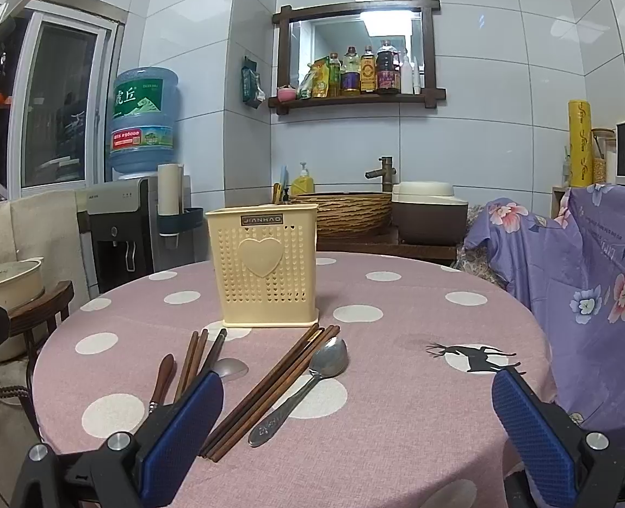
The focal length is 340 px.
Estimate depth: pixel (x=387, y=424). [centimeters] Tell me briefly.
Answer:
Pixel (x=387, y=424) sits 23.5 centimeters from the camera.
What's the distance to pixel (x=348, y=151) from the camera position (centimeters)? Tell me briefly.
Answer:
In camera coordinates, pixel (x=348, y=151) has a depth of 142.0 centimeters.
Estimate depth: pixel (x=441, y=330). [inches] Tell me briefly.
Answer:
In camera coordinates, pixel (x=441, y=330) has a depth of 15.6 inches.
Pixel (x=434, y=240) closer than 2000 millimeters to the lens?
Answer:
yes
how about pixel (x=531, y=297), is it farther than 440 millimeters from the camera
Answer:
yes
